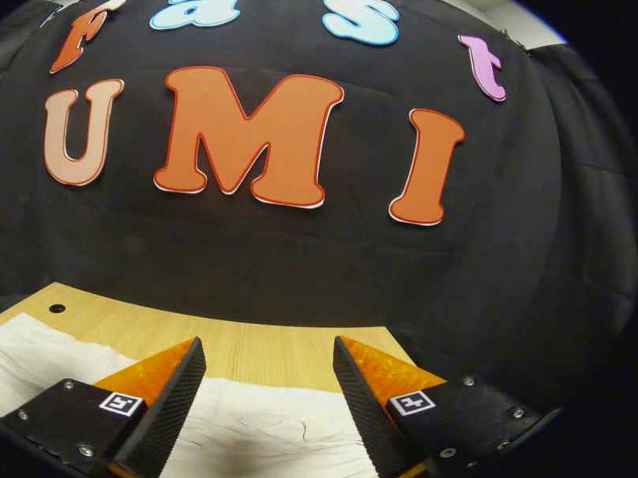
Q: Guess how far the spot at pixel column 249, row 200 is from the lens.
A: It's about 545 mm away.
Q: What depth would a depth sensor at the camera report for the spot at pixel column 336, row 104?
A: The depth is 503 mm.
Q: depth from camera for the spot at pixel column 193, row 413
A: About 292 mm from the camera.
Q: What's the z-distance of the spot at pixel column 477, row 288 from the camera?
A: Estimated at 670 mm.
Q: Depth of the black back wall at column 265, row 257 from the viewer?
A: Depth: 605 mm.
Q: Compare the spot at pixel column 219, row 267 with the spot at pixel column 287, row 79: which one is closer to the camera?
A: Should be the spot at pixel column 287, row 79.
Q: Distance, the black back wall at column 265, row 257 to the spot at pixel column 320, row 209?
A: They're about 185 mm apart.
